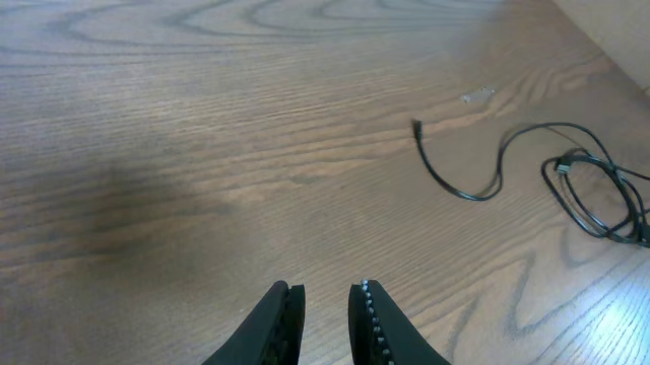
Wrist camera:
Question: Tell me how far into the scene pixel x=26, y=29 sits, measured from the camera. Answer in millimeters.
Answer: 318 millimeters

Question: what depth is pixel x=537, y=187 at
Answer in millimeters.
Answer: 452 millimeters

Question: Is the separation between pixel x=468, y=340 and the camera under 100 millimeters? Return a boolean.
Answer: false

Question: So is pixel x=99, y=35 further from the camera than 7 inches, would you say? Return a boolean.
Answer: true

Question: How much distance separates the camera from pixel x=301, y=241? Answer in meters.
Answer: 0.306 meters

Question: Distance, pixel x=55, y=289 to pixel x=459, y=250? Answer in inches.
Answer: 14.2 inches

